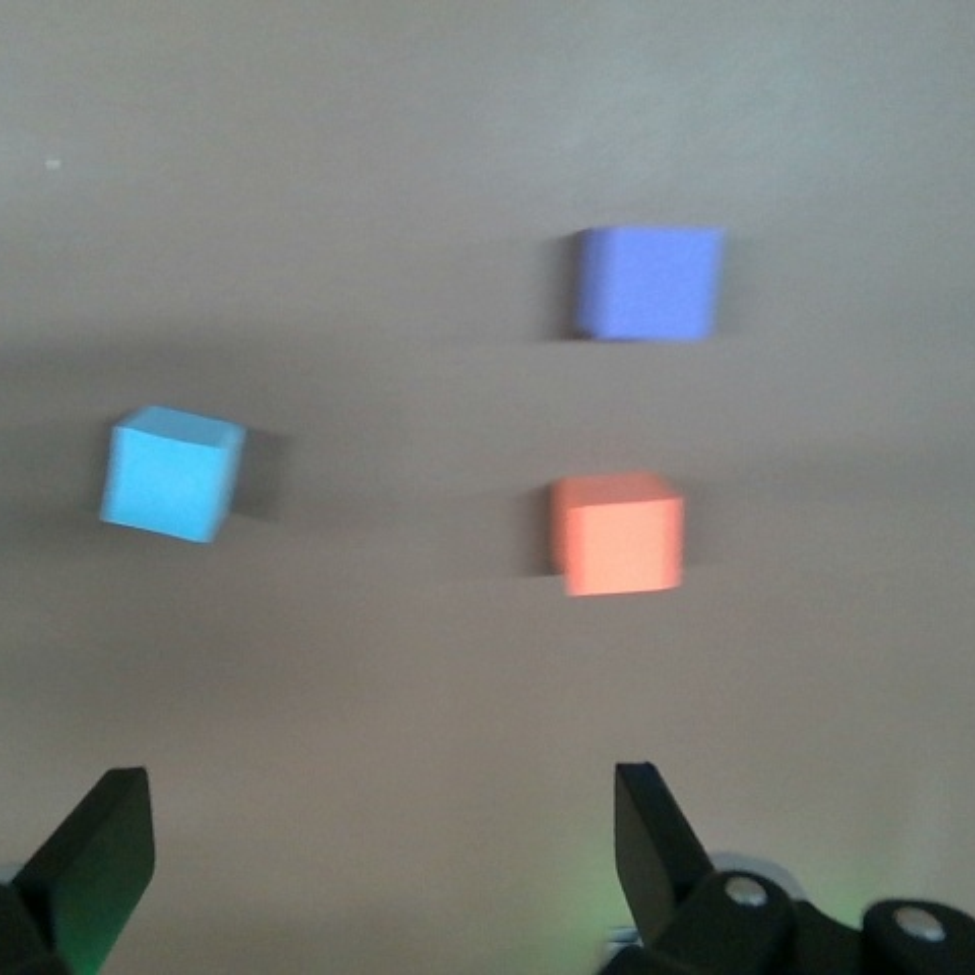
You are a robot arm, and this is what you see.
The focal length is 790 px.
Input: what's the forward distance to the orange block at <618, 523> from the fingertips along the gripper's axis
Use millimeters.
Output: 320 millimeters
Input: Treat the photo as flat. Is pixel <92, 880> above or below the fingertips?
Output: below
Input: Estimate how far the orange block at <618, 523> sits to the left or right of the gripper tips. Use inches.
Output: right by 5 inches
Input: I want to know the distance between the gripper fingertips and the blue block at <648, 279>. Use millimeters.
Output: 344 millimeters
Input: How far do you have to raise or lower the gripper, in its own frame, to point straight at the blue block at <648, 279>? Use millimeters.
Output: up by 144 millimeters
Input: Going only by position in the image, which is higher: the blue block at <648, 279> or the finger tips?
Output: the blue block at <648, 279>
